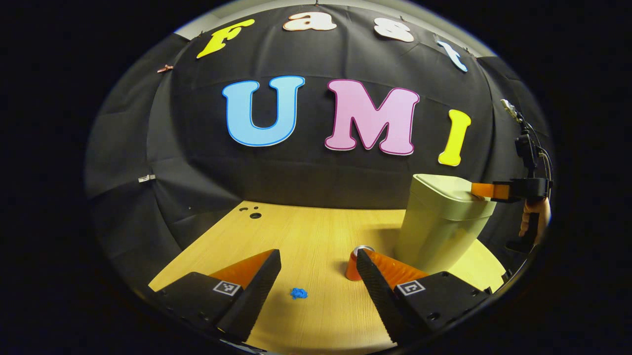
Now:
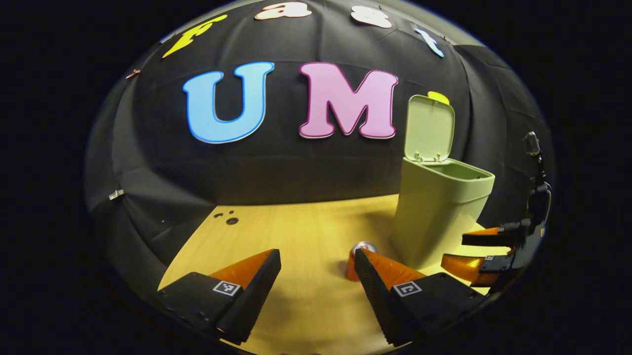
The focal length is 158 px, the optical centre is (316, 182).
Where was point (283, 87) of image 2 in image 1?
[312, 100]
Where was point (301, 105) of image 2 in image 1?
[328, 120]
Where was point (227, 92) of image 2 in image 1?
[262, 101]
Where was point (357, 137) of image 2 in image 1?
[377, 152]
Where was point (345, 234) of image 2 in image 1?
[355, 240]
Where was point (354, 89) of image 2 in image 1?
[377, 107]
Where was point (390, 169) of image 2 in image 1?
[406, 185]
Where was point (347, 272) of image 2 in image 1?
[347, 272]
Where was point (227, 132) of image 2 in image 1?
[261, 137]
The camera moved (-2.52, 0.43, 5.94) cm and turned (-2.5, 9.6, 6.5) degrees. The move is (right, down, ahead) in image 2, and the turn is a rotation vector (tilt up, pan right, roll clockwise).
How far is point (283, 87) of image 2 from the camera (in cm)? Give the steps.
In image 1: (312, 100)
Lens distortion: too large to triangulate
Depth by eye ≈ 40.7 cm
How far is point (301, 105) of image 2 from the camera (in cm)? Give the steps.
In image 1: (328, 120)
Lens distortion: too large to triangulate
Depth by eye ≈ 44.9 cm
